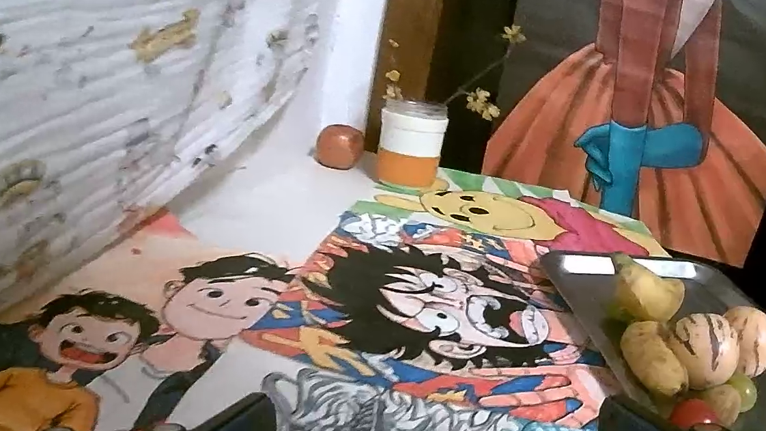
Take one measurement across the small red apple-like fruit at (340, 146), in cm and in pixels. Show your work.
Physical size ~ 6.2 cm
Endpoints: (316, 143), (362, 150)
Size in pixels = sqrt((362 - 316)**2 + (150 - 143)**2) = 47 px
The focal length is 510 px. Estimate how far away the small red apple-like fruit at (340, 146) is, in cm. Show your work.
Distance = focal length * physical size / size in pixels = 510 * 6.2 / 47 = 67.3 cm
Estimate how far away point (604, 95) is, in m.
0.849
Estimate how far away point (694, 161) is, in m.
0.874
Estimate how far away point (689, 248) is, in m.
0.944
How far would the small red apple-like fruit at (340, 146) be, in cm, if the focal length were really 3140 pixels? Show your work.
Distance = focal length * physical size / size in pixels = 3140 * 6.2 / 47 = 414.2 cm
